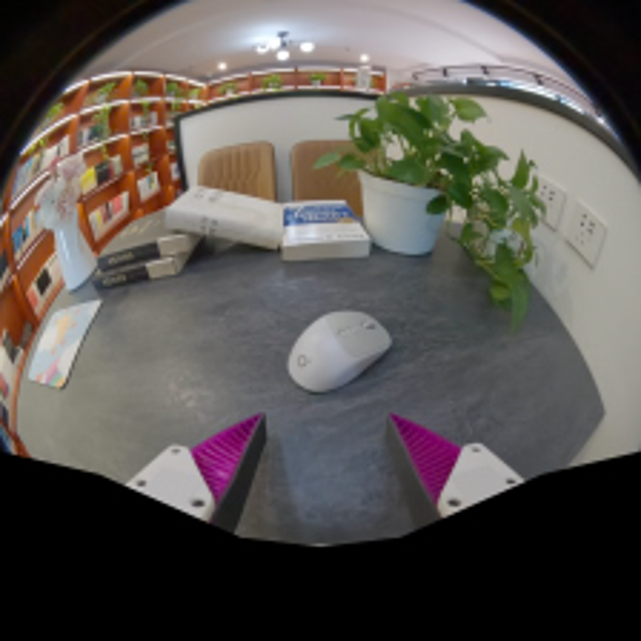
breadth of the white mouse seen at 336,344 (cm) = 6.0
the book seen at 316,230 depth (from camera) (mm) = 402
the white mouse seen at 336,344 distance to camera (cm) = 21.8
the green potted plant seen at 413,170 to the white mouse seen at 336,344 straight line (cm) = 22.1
